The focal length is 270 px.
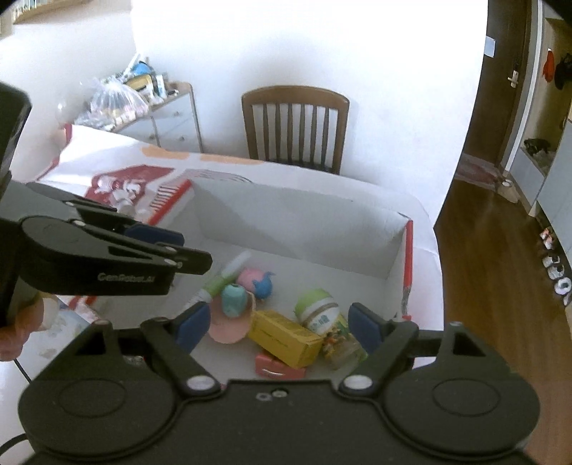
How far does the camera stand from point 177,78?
42.88 inches

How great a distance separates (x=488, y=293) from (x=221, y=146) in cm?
168.3

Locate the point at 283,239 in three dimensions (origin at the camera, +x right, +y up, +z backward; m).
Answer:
(0.003, 0.006, -0.348)

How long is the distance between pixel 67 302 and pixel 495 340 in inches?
63.07

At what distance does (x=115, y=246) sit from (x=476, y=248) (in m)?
1.840

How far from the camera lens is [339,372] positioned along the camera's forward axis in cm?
25.0

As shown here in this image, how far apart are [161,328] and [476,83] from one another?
119.7 centimetres

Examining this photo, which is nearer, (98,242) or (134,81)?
(98,242)

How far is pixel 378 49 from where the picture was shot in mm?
755

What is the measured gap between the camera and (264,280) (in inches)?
12.22

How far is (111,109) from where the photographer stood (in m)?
0.783

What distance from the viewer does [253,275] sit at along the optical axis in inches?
12.29

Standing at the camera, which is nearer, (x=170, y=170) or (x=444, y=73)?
(x=170, y=170)

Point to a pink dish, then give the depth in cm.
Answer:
(229, 327), 28.3 cm

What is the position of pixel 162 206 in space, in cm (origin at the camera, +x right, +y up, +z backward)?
(-14.0, 4.4, -29.1)

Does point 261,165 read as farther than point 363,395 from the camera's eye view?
Yes

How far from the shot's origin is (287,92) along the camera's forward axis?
0.971m

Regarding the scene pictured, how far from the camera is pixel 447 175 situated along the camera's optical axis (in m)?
1.012
